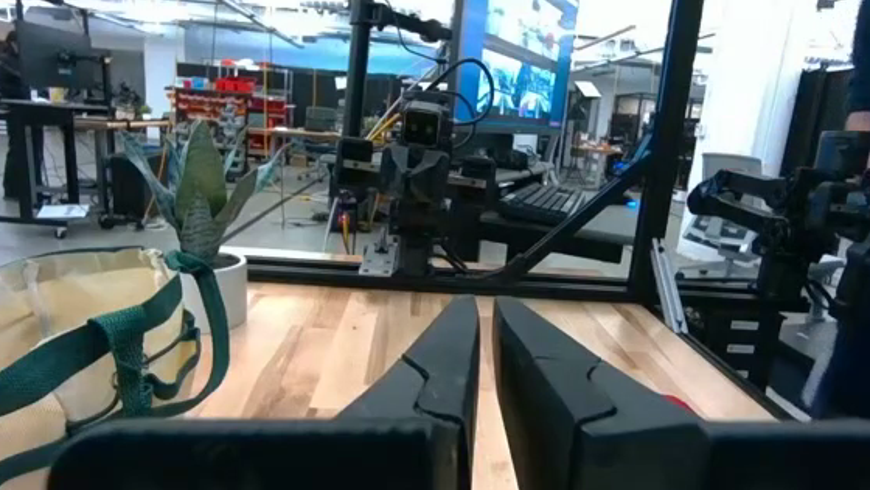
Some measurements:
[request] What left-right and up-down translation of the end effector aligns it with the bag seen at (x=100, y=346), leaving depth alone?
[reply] left 0.166 metres / down 0.072 metres
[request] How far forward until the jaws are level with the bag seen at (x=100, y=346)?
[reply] around 0.098 metres
